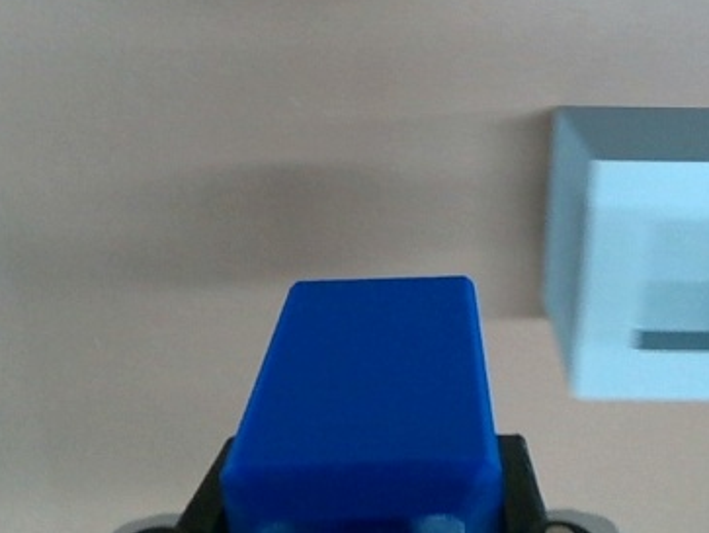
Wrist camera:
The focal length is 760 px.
[INFO] pixel of the desk: 186,18
